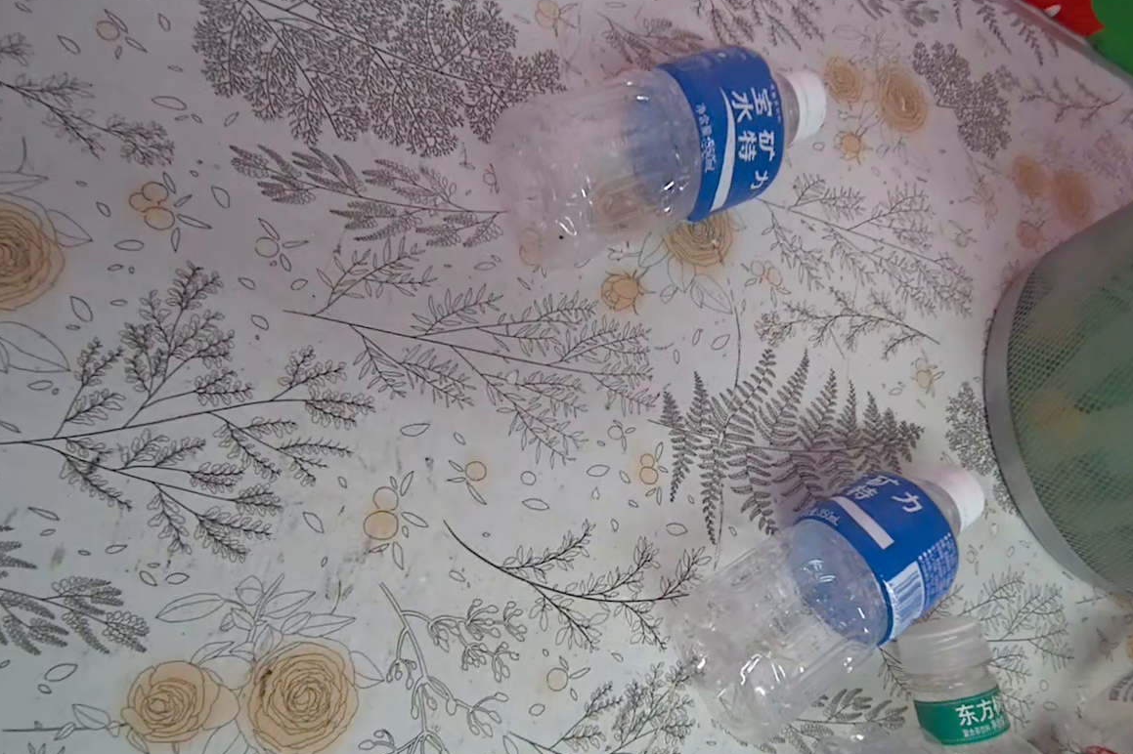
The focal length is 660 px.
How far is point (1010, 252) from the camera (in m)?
0.418
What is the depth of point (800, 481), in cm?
33.8
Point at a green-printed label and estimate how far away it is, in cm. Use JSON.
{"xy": [960, 721], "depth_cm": 30.4}
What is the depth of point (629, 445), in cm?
30.7
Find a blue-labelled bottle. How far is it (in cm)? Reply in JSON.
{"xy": [628, 155], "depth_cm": 25.8}
